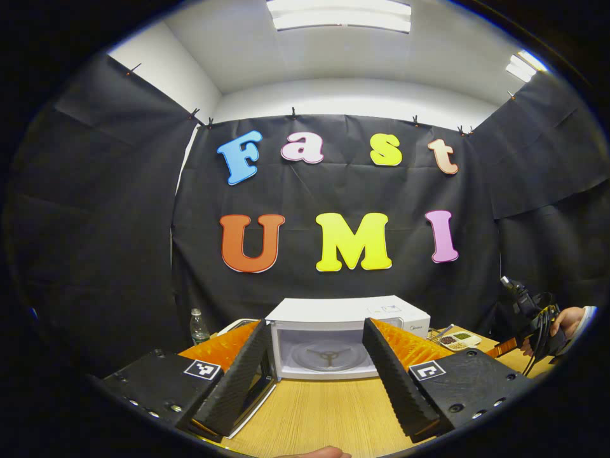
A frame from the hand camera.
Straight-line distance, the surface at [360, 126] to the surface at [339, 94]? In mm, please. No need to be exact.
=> 794 millimetres
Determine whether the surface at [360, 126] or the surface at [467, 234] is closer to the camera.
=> The surface at [467, 234] is closer.
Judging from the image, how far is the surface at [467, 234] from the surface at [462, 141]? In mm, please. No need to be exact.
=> About 760 millimetres.
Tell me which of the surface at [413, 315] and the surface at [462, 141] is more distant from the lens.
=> The surface at [462, 141] is the more distant one.
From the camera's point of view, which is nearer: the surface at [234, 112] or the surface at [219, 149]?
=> the surface at [219, 149]
